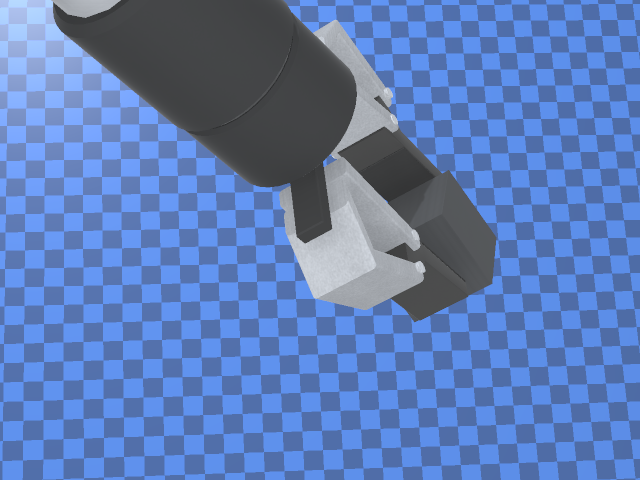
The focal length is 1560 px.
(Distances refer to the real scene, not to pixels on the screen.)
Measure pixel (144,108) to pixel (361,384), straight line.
about 19.2 centimeters
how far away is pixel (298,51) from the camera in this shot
about 52.6 centimeters
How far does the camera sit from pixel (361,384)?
about 81.2 centimeters
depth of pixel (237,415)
about 80.1 centimeters
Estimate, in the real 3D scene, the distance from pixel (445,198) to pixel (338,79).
about 8.9 centimeters
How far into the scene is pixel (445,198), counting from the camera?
about 61.1 centimeters
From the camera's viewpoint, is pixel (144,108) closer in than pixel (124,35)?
nope
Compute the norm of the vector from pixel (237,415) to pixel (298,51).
about 31.7 centimeters
